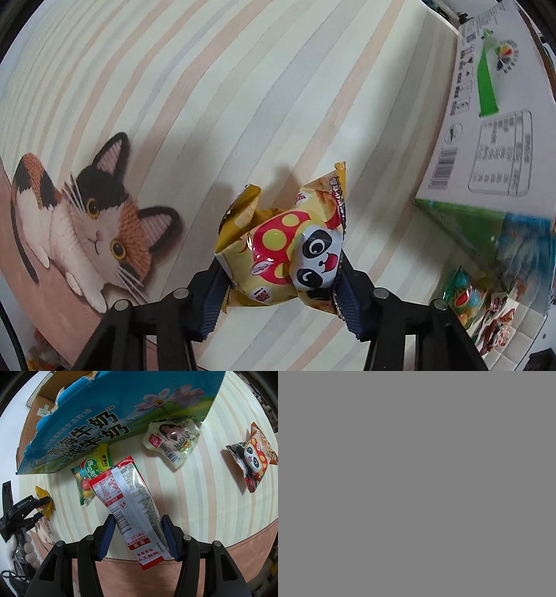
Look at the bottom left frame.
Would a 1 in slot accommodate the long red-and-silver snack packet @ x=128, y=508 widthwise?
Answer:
no
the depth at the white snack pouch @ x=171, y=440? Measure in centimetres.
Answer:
about 11.9 cm
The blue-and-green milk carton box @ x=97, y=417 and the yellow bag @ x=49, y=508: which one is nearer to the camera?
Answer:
the blue-and-green milk carton box
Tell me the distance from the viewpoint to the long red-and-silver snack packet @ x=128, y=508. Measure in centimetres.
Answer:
about 10.5 cm
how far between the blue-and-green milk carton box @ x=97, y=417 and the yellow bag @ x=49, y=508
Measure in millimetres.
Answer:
about 254 mm
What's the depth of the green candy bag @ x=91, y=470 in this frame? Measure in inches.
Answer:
about 6.2 in
